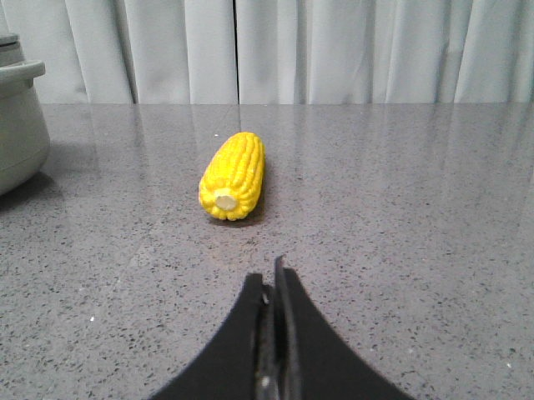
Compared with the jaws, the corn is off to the left.
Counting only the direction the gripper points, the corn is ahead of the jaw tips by 21.4 centimeters.
